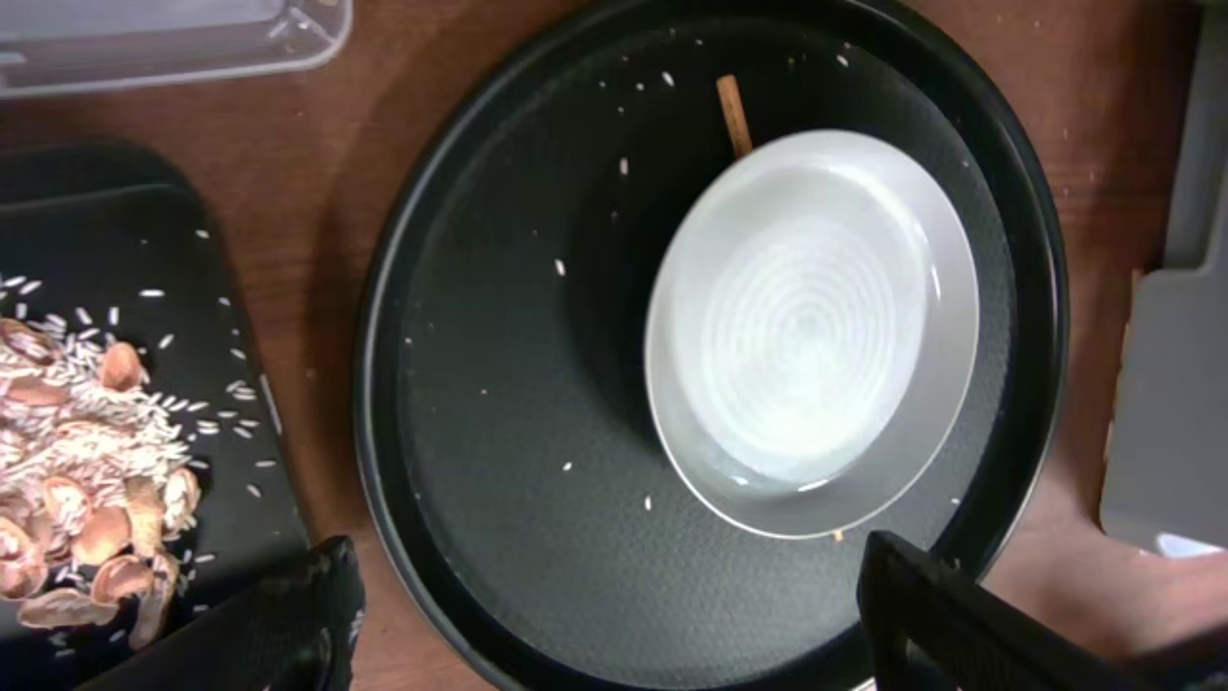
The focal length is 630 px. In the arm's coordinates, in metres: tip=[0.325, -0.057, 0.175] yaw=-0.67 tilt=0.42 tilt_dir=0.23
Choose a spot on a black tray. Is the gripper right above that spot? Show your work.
Black tray: pixel (586, 592)
Going straight down, the gripper lands at: (499, 371)
Offset right in the image ~ 0.039 m
Offset up in the image ~ -0.109 m
Image right, in the arm's axes = (cos(yaw), sin(yaw)) = (cos(-0.67), sin(-0.67)) = (0.784, -0.621)
Image up, in the arm's axes = (-sin(yaw), cos(yaw)) = (0.621, 0.784)
Move = offset right * image right + offset up * image up = 0.039 * (0.784, -0.621) + (-0.109) * (0.621, 0.784) = (-0.037, -0.110) m
Target = tip + move = (0.325, -0.057) + (-0.037, -0.110) = (0.288, -0.167) m
Length of the move = sqrt((-0.037)**2 + (-0.110)**2) = 0.116 m
Lined up (within 0.02 m)? 0.116 >= 0.02, so no
